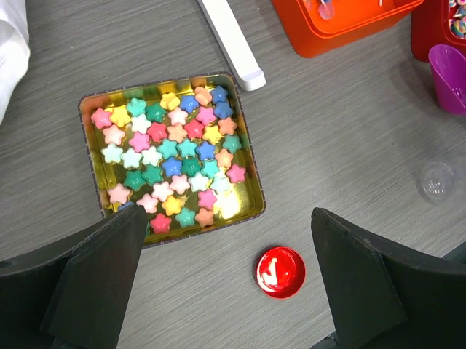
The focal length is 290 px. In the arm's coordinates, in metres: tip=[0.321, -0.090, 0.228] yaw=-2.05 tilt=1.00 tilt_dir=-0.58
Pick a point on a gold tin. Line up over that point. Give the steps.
Gold tin: pixel (240, 205)
Going straight down, the gripper lands at: (203, 209)
Gap right in the picture ≈ 0.046 m
Gap up in the picture ≈ 0.005 m
Picture right, in the arm's axes = (cos(yaw), sin(yaw)) = (cos(-2.05), sin(-2.05)) = (-0.461, -0.887)
Picture up, in the arm's axes = (-sin(yaw), cos(yaw)) = (0.887, -0.461)
Move = gap right · picture right + gap up · picture up = 0.046 · (-0.461, -0.887) + 0.005 · (0.887, -0.461) = (-0.017, -0.043) m
Target = tip + move = (0.321, -0.090) + (-0.017, -0.043) = (0.304, -0.133) m
Distance to move = √((-0.017)² + (-0.043)²) = 0.046 m
Lined up to begin with (within 0.02 m)? 0.046 ≥ 0.02, so no
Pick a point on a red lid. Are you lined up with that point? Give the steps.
Red lid: pixel (280, 267)
Going straight down, the gripper lands at: (203, 209)
Gap right in the picture ≈ 0.101 m
Gap up in the picture ≈ -0.075 m
Picture right, in the arm's axes = (cos(yaw), sin(yaw)) = (cos(-2.05), sin(-2.05)) = (-0.461, -0.887)
Picture up, in the arm's axes = (-sin(yaw), cos(yaw)) = (0.887, -0.461)
Move = gap right · picture right + gap up · picture up = 0.101 · (-0.461, -0.887) + (-0.075) · (0.887, -0.461) = (-0.113, -0.055) m
Target = tip + move = (0.321, -0.090) + (-0.113, -0.055) = (0.208, -0.145) m
Distance to move = √((-0.113)² + (-0.055)²) = 0.126 m
Lined up (within 0.02 m)? 0.126 ≥ 0.02, so no
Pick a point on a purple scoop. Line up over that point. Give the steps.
Purple scoop: pixel (447, 61)
Going straight down, the gripper lands at: (203, 209)
Gap right in the picture ≈ 0.331 m
Gap up in the picture ≈ 0.202 m
Picture right, in the arm's axes = (cos(yaw), sin(yaw)) = (cos(-2.05), sin(-2.05)) = (-0.461, -0.887)
Picture up, in the arm's axes = (-sin(yaw), cos(yaw)) = (0.887, -0.461)
Move = gap right · picture right + gap up · picture up = 0.331 · (-0.461, -0.887) + 0.202 · (0.887, -0.461) = (0.027, -0.387) m
Target = tip + move = (0.321, -0.090) + (0.027, -0.387) = (0.348, -0.477) m
Distance to move = √(0.027² + (-0.387)²) = 0.388 m
Lined up to begin with (within 0.02 m)? 0.388 ≥ 0.02, so no
